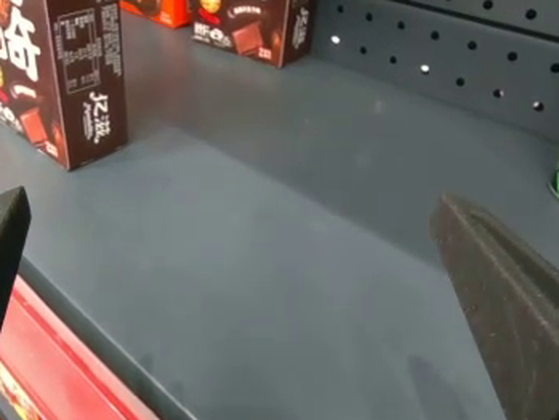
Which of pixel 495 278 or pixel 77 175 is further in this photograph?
pixel 77 175

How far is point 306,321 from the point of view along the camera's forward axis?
0.243 m

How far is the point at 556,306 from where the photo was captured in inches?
3.90

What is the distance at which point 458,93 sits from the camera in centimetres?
42.6

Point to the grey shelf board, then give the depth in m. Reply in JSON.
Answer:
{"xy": [295, 255], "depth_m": 0.274}

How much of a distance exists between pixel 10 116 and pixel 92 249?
130 millimetres

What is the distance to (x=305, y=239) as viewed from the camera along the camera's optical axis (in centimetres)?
28.4

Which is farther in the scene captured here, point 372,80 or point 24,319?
point 372,80

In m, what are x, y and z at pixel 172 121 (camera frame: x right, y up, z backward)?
(-0.075, 0.061, -0.354)

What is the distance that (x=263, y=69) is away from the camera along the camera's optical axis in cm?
43.0

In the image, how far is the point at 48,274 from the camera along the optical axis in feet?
0.789

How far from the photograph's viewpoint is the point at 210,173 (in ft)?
1.036

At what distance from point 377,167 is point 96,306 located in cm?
19.8

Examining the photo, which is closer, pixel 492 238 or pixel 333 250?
pixel 492 238

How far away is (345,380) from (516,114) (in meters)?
0.276

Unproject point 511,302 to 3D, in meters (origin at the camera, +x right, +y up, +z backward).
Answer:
(0.042, -0.017, -0.102)

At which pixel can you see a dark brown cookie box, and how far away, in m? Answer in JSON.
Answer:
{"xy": [32, 45], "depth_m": 0.266}

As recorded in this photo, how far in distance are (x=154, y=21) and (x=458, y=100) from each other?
28.3cm

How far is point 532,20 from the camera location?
15.15 inches
